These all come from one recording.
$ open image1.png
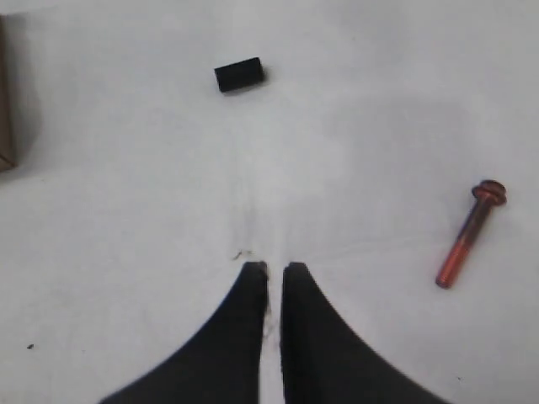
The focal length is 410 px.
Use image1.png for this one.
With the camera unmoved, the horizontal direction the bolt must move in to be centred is left.
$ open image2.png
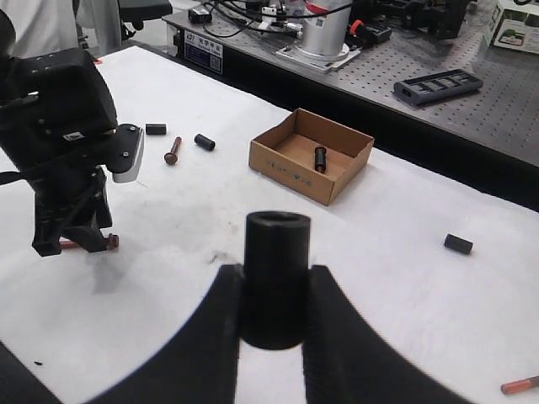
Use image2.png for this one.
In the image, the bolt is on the left.
